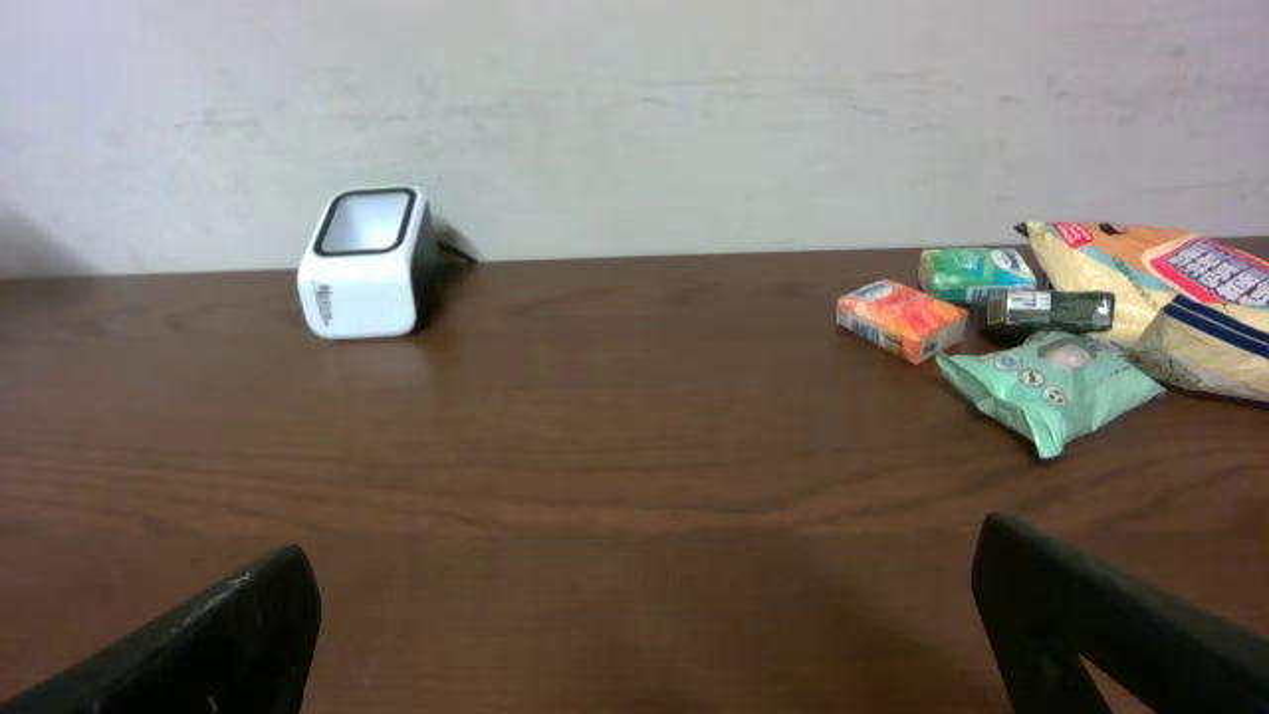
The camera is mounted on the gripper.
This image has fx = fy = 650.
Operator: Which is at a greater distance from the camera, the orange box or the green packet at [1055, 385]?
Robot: orange box
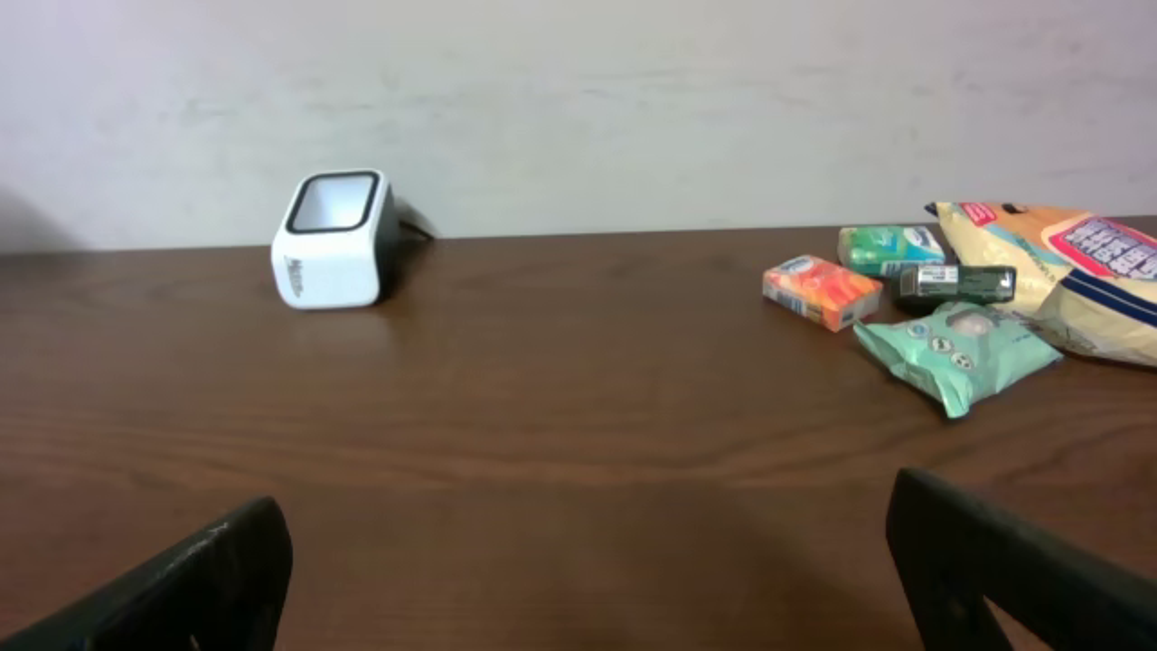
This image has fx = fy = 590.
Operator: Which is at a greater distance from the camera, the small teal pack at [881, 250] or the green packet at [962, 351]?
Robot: small teal pack
